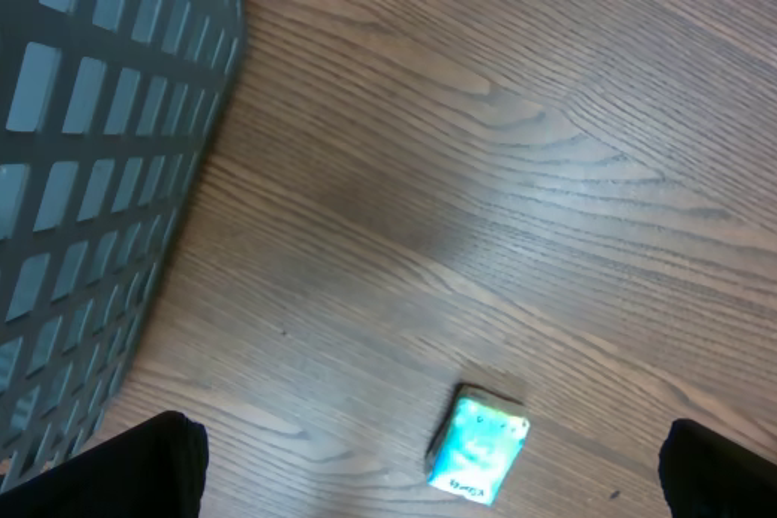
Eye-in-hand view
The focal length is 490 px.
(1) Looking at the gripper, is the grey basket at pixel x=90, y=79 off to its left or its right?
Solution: left
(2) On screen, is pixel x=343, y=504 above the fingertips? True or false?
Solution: false
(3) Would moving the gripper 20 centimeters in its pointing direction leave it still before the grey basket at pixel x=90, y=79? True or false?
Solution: false
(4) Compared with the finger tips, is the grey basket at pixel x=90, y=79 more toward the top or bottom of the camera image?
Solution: top
